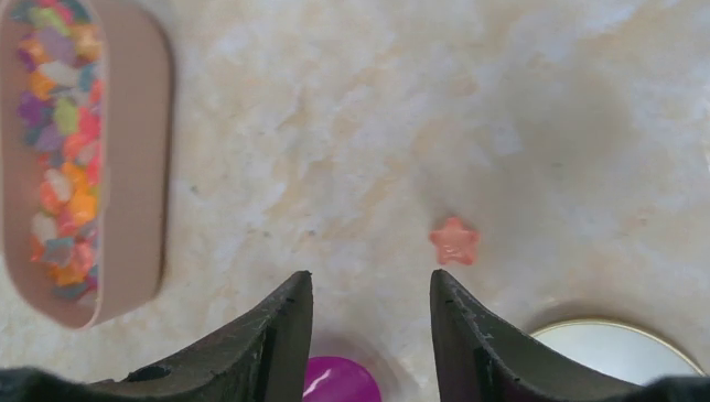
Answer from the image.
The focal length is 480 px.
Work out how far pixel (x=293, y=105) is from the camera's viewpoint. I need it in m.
0.238
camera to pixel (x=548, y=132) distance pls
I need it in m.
0.180
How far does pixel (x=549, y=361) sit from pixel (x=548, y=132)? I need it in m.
0.123
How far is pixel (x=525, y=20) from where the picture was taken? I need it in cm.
17.9
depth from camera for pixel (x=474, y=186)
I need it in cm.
19.7
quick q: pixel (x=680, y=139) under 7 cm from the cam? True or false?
false
